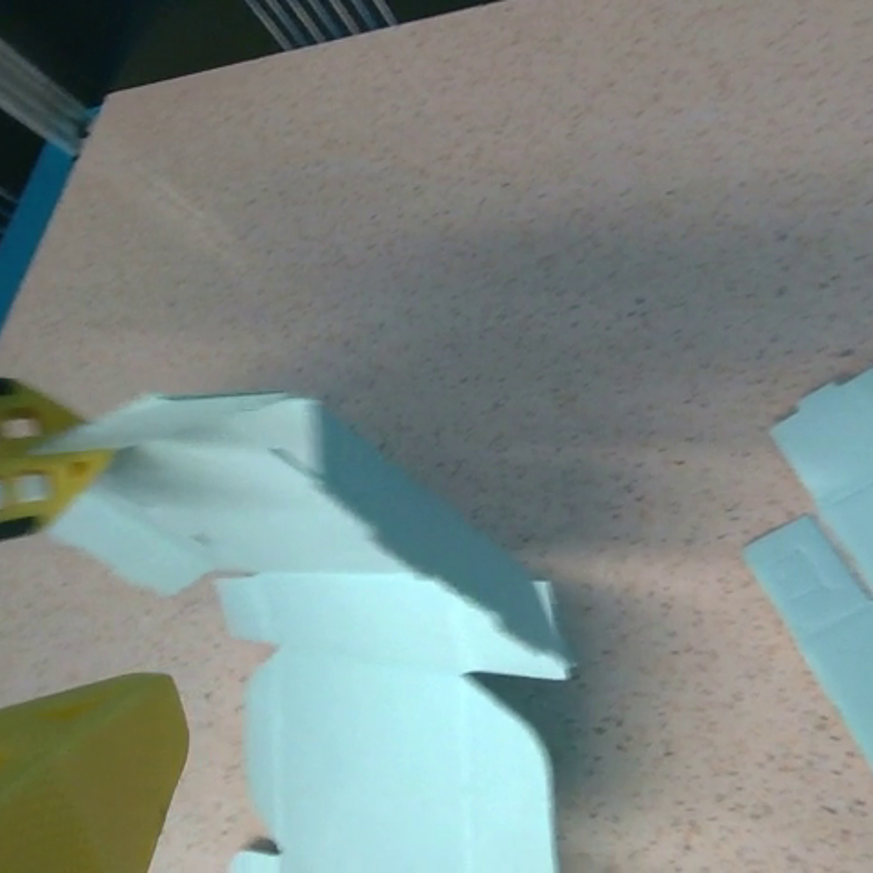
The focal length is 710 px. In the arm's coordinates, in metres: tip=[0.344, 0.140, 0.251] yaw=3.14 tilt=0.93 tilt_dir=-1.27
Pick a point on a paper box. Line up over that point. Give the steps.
Paper box: at (377, 728)
Going straight down, the gripper lands at: (750, 735)
Gap right in the picture ~ -0.154 m
Gap up in the picture ~ 0.005 m
Picture right, in the arm's axes = (cos(yaw), sin(yaw)) = (cos(3.14), sin(3.14)) = (-1.000, 0.002)
Picture up, in the arm's axes = (-sin(yaw), cos(yaw)) = (-0.002, -1.000)
Move = gap right * picture right + gap up * picture up = -0.154 * (-1.000, 0.002) + 0.005 * (-0.002, -1.000) = (0.154, -0.005) m
Target = tip + move = (0.344, 0.140) + (0.154, -0.005) = (0.498, 0.135) m
Length of the move = sqrt(0.154**2 + (-0.005)**2) = 0.154 m
Lined up already (within 0.02 m)? 0.154 >= 0.02, so no
